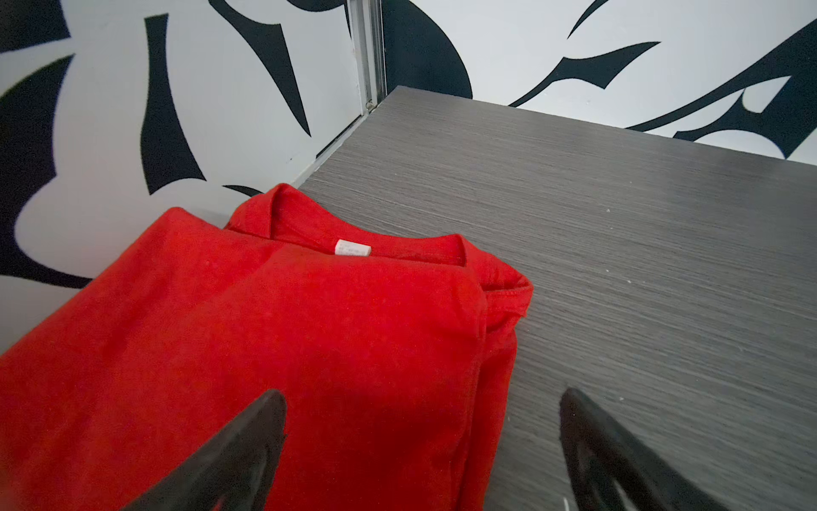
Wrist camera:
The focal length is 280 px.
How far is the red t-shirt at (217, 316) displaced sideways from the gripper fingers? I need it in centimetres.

10.4 centimetres left.

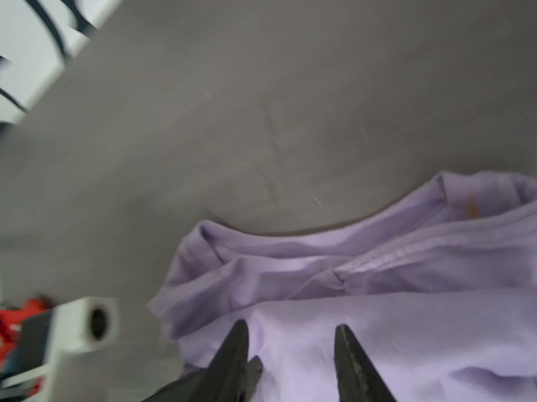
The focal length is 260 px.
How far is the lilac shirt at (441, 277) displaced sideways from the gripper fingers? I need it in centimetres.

8.3 centimetres right.

